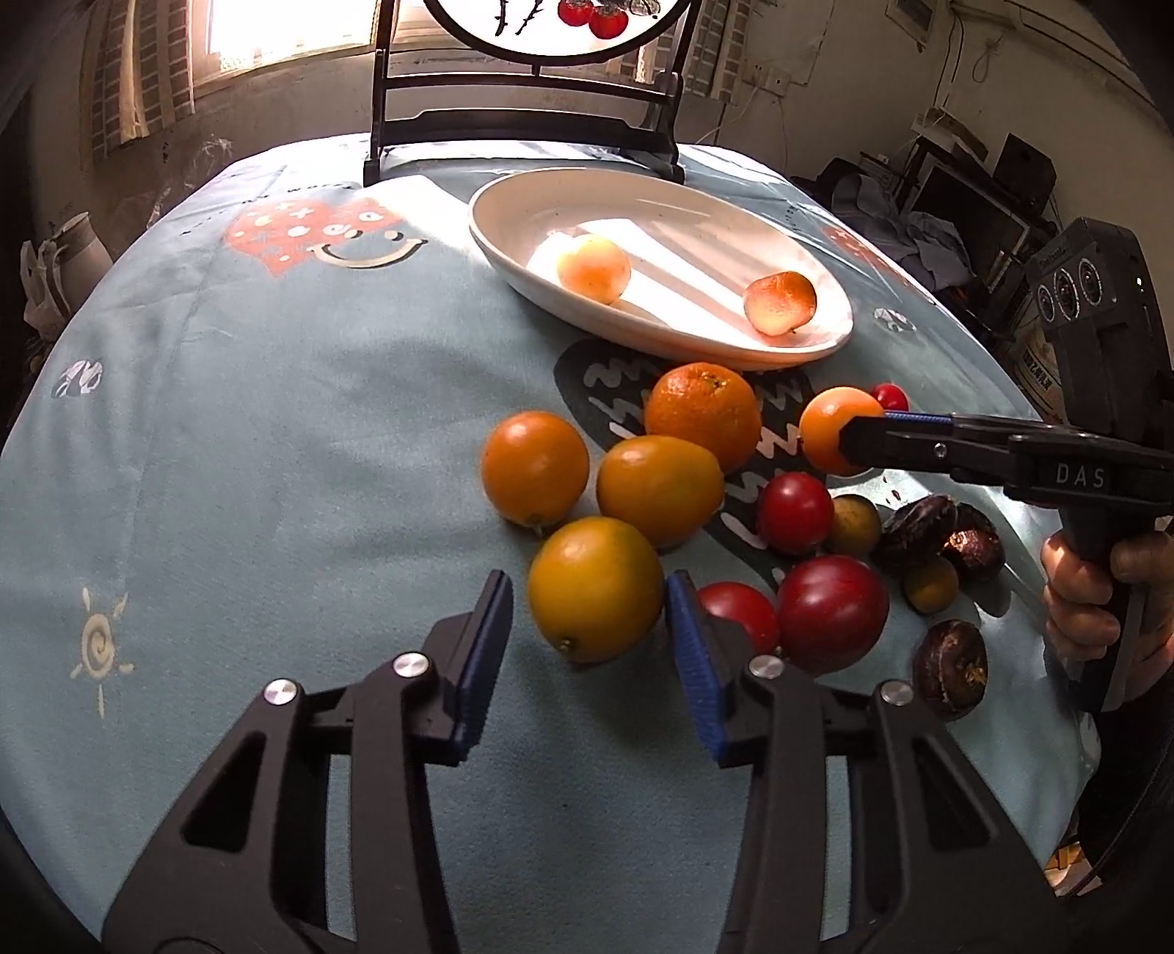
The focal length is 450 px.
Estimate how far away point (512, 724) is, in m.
0.11
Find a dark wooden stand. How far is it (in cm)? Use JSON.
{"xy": [520, 126], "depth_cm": 40.7}
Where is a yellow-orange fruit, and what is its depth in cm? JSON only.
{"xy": [594, 598], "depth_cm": 10.7}
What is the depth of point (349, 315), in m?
0.20
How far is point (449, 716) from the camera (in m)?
0.07
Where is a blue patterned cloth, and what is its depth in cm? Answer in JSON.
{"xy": [292, 439], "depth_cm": 15.1}
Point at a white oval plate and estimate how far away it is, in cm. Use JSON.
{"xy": [513, 211], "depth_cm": 27.3}
